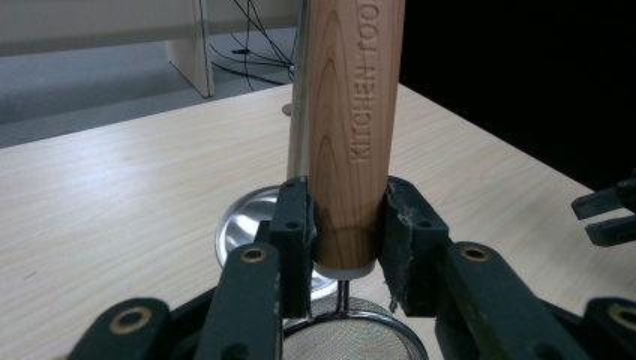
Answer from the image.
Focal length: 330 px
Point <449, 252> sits 0.072 m from the camera.
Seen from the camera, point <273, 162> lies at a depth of 0.423 m.
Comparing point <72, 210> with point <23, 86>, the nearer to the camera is point <72, 210>.
